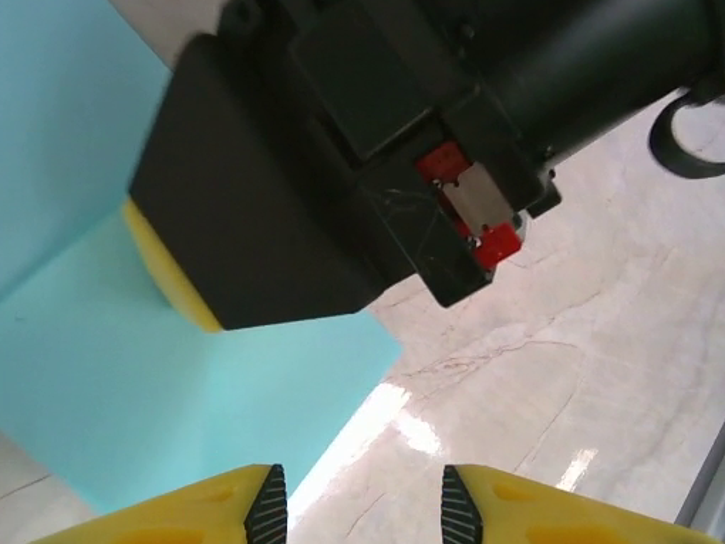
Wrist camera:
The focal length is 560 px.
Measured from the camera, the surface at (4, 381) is 5.2 inches away.
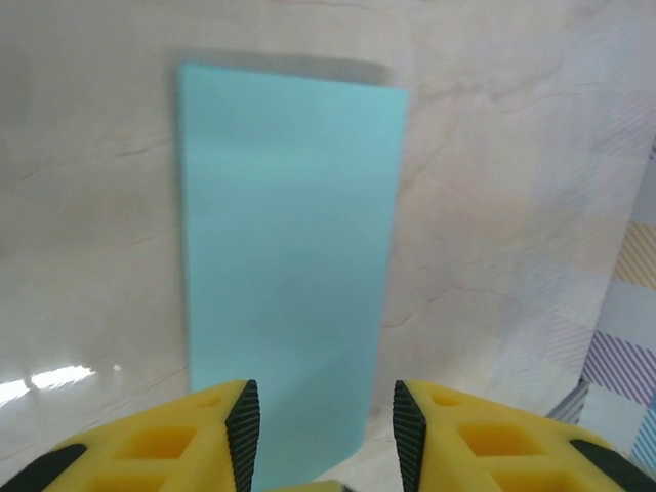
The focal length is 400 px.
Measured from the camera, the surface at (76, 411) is 5.1 inches away.
